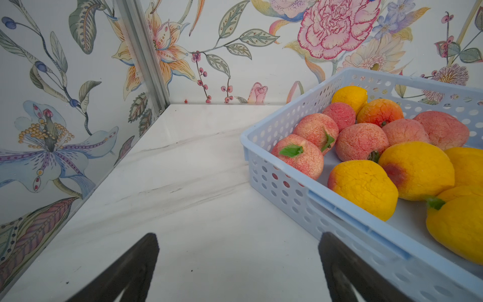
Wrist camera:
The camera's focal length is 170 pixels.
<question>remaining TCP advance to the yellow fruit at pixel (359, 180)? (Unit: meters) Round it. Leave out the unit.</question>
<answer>0.08</answer>
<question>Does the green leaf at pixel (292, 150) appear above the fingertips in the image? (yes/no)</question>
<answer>Yes</answer>
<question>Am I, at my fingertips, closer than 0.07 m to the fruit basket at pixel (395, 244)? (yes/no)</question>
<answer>No</answer>
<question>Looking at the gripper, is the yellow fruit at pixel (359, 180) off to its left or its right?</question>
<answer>right</answer>
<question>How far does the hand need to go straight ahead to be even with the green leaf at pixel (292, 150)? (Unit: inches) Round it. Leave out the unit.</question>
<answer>5</answer>
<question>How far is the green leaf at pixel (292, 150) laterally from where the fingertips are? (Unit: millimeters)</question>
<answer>right 63</answer>
